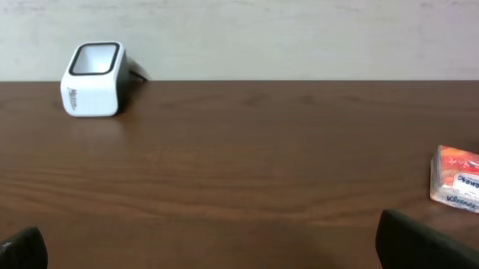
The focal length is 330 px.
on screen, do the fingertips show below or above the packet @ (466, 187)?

Below.

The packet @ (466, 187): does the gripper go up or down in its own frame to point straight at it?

Down.

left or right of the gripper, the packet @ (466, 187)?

Right.

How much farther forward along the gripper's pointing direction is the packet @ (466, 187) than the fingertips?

7.3 inches.

